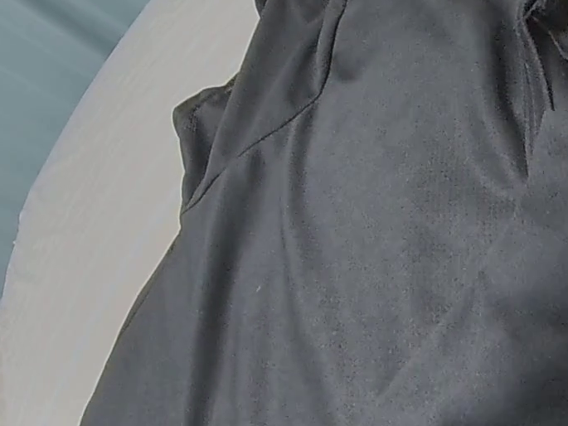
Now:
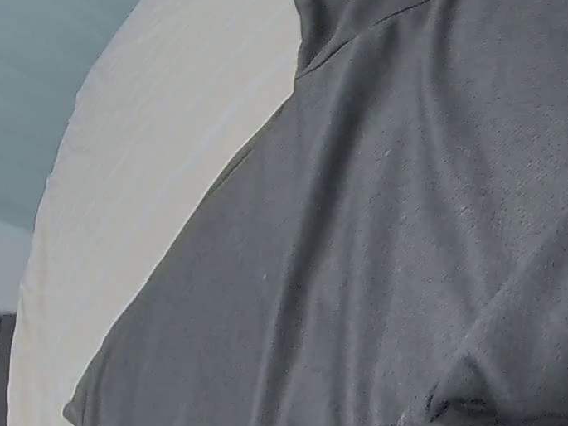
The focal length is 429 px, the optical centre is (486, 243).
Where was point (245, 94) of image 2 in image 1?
[150, 224]
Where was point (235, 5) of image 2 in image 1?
[142, 127]
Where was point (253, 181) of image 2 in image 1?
[155, 320]
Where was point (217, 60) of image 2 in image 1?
[128, 188]
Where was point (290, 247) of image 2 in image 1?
[187, 388]
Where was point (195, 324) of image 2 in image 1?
out of view
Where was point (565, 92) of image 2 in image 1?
[400, 212]
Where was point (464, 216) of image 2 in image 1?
[323, 351]
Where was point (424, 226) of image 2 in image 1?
[292, 362]
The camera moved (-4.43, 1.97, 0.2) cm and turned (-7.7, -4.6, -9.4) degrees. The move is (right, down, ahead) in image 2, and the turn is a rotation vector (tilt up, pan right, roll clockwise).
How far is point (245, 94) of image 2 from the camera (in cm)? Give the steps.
In image 1: (150, 224)
Lens distortion: too large to triangulate
Depth by eye ≈ 28.1 cm
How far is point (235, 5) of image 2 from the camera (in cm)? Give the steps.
In image 1: (142, 127)
Lens distortion: too large to triangulate
Depth by eye ≈ 37.0 cm
